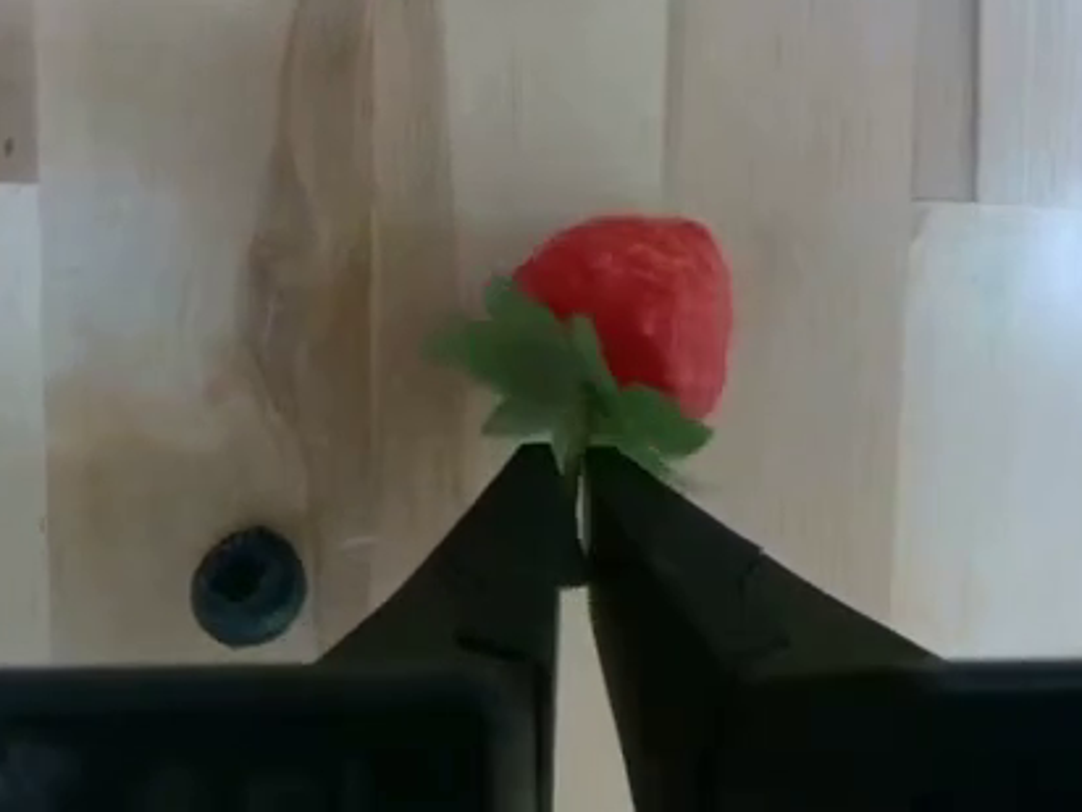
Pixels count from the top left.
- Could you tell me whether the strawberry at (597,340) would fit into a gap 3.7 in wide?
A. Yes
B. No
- A
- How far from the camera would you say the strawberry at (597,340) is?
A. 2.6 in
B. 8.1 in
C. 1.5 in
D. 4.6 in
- D
